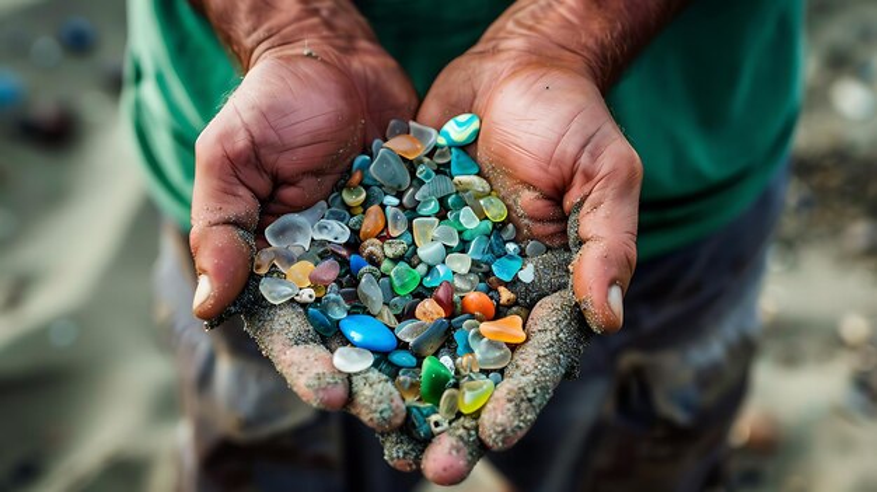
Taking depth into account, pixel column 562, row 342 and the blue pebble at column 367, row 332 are 8.5 centimetres apart.
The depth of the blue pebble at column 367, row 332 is 65.7 centimetres.
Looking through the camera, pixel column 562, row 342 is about 64.1 centimetres away.
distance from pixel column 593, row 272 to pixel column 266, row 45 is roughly 20.3 centimetres
